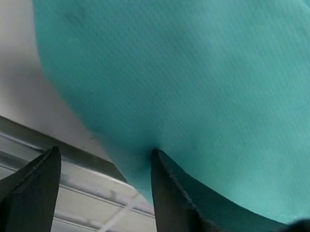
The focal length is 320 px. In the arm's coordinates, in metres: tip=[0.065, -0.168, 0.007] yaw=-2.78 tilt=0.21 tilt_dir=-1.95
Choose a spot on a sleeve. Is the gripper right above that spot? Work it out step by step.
Sleeve: pixel (201, 57)
Spot straight below the gripper: (103, 152)
Error right in the image ≈ 0.038 m
Error up in the image ≈ 0.048 m
Image right, in the arm's axes = (cos(yaw), sin(yaw)) = (cos(-2.78), sin(-2.78)) = (-0.935, -0.354)
Image up, in the arm's axes = (-sin(yaw), cos(yaw)) = (0.354, -0.935)
Move = error right × image right + error up × image up = 0.038 × (-0.935, -0.354) + 0.048 × (0.354, -0.935) = (-0.019, -0.058) m
New position = tip + move = (0.065, -0.168) + (-0.019, -0.058) = (0.046, -0.226) m
Length of the move = √((-0.019)² + (-0.058)²) = 0.061 m
Lined up (within 0.02 m)? 0.061 ≥ 0.02, so no
